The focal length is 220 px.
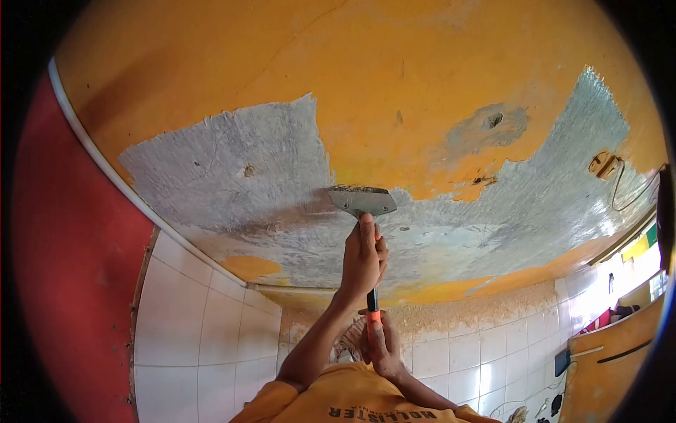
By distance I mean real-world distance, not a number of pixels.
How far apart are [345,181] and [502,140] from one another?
242mm

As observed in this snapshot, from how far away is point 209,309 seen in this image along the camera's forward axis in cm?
63.9

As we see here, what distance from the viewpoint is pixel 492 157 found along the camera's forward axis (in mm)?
254

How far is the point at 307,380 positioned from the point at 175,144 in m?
0.466

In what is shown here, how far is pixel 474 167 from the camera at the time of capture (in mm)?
278

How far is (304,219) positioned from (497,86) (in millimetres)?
391

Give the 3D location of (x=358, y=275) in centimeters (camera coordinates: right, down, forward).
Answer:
(2.2, 8.2, 31.0)

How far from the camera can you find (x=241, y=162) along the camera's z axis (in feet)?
0.933

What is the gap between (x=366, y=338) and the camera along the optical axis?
0.355 m

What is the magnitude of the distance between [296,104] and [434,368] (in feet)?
5.746

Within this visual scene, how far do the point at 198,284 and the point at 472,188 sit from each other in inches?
32.92

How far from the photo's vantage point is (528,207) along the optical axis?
35.7cm

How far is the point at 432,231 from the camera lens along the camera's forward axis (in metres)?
0.458

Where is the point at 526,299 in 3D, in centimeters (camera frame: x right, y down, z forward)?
(175.7, 76.4, 139.9)

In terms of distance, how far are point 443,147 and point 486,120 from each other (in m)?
0.072

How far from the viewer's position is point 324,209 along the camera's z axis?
0.391 m

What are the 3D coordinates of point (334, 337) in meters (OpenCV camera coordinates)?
(-0.014, 0.201, 0.332)

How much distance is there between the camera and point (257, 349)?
3.378 ft
